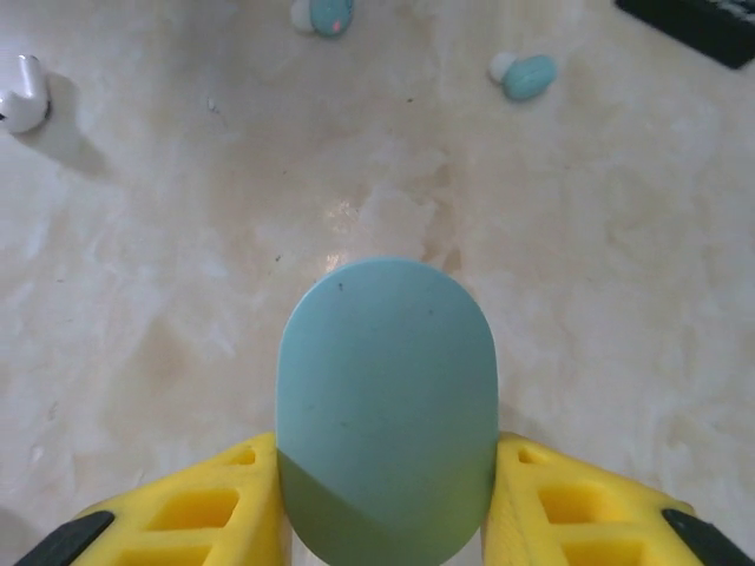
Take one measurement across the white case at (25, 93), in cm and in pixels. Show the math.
True size ≈ 3.1 cm
Edges: (25, 56), (25, 131)
Size in pixels = 131 - 56 = 75 px
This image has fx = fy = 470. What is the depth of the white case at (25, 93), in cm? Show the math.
Distance from the camera = focal length * true size / size in pixels = 470 * 3.1 / 75 = 19.4 cm
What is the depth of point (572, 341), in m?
0.192
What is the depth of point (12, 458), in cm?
17.3
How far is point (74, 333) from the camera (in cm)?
18.0
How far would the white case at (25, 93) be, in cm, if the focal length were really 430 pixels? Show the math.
Distance from the camera = focal length * true size / size in pixels = 430 * 3.1 / 75 = 17.8 cm
